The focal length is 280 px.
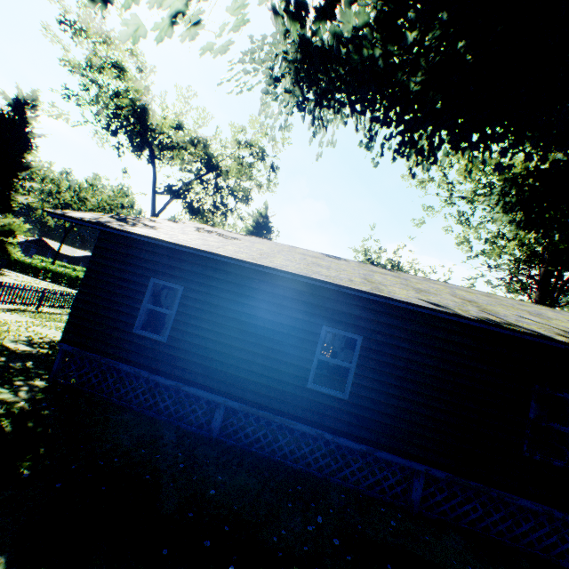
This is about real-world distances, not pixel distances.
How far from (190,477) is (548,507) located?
769 centimetres

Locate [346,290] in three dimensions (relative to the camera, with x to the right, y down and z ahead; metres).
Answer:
(1.35, 0.13, 6.21)

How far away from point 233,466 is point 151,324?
7651mm

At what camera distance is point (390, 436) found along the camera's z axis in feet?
22.2

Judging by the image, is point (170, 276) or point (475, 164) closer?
point (170, 276)

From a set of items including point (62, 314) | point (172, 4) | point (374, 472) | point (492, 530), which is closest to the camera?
point (172, 4)

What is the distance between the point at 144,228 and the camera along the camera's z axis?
311 inches

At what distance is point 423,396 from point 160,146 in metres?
28.4

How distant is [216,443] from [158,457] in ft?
5.14

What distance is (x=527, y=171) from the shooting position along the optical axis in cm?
859

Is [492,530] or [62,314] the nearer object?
[492,530]

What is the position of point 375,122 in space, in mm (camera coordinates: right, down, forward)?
(2863, -5097, 8938)

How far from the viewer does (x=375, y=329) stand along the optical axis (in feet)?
23.6

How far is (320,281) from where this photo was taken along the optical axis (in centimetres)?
626

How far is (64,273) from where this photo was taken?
37.0 m

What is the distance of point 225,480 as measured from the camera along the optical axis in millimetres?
5738

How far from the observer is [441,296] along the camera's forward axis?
7.79 metres

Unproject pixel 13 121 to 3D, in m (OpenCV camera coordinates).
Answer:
(-28.80, -17.36, 30.27)

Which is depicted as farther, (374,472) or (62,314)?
(62,314)

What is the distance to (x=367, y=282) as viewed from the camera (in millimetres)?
7348

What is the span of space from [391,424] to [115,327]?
7742 mm

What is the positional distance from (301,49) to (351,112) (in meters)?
2.29

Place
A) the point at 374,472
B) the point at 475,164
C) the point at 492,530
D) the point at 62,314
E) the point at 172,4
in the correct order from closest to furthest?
the point at 172,4 < the point at 492,530 < the point at 374,472 < the point at 62,314 < the point at 475,164
